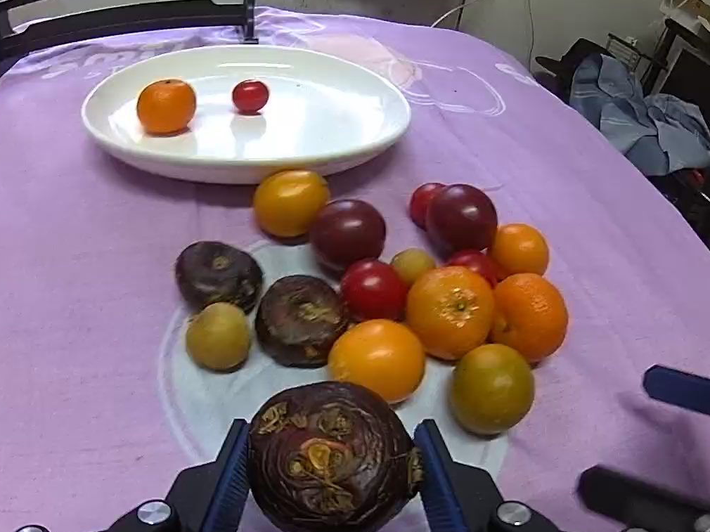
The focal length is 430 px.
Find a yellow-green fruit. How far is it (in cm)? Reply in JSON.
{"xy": [219, 329], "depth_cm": 17.0}
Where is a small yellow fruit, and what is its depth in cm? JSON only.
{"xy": [410, 263], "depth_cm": 21.4}
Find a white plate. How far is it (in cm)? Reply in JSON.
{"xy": [329, 114], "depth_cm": 34.2}
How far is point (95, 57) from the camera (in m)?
0.388
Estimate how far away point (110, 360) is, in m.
0.175
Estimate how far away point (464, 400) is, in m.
0.172
